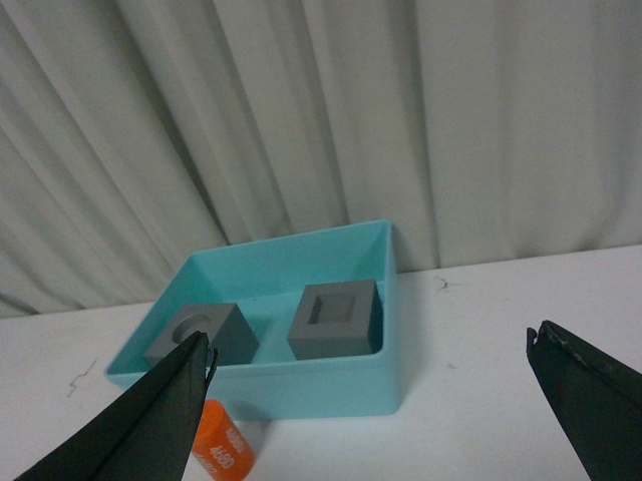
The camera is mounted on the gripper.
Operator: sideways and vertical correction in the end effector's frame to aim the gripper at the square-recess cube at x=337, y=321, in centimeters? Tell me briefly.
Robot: Go 0.8 cm to the right and 22.3 cm down.
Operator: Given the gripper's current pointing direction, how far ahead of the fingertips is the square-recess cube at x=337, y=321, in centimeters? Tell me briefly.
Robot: About 26.4 cm.
